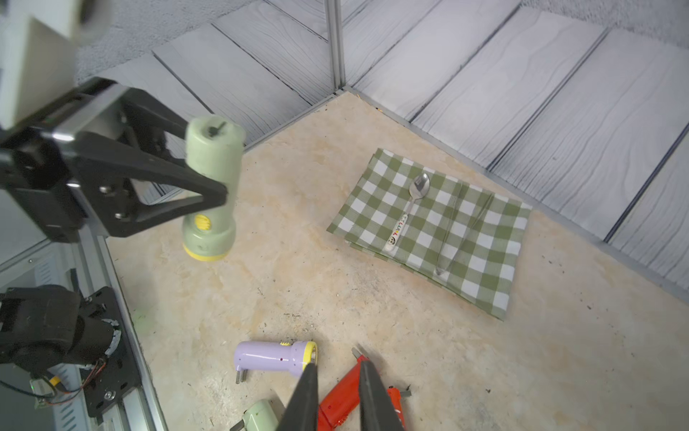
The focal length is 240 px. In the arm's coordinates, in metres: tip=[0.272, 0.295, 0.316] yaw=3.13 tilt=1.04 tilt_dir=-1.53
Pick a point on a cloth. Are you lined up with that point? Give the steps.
Cloth: pixel (465, 216)
Spot straight below the gripper: (359, 388)
Offset right in the picture ≈ 0.208 m
Offset up in the picture ≈ 0.256 m
Picture right, in the arm's axes = (cos(yaw), sin(yaw)) = (cos(3.13), sin(3.13)) = (-1.000, 0.012)
Picture up, in the arm's axes = (-sin(yaw), cos(yaw)) = (-0.012, -1.000)
Move = offset right × picture right + offset up × picture up = 0.208 × (-1.000, 0.012) + 0.256 × (-0.012, -1.000) = (-0.211, -0.254) m
New position = tip + move = (0.272, 0.295) + (-0.211, -0.254) = (0.061, 0.041) m
Length of the move = √((-0.211)² + (-0.254)²) = 0.330 m
Lined up (within 0.02 m)? 0.330 ≥ 0.02, so no
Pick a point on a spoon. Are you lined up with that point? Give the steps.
Spoon: pixel (420, 186)
Spot straight below the gripper: (359, 388)
Offset right in the picture ≈ 0.132 m
Offset up in the picture ≈ 0.317 m
Picture right, in the arm's axes = (cos(yaw), sin(yaw)) = (cos(3.13), sin(3.13)) = (-1.000, 0.012)
Picture up, in the arm's axes = (-sin(yaw), cos(yaw)) = (-0.012, -1.000)
Move = offset right × picture right + offset up × picture up = 0.132 × (-1.000, 0.012) + 0.317 × (-0.012, -1.000) = (-0.136, -0.315) m
New position = tip + move = (0.272, 0.295) + (-0.136, -0.315) = (0.136, -0.020) m
Length of the move = √((-0.136)² + (-0.315)²) = 0.343 m
Lined up (within 0.02 m)? 0.343 ≥ 0.02, so no
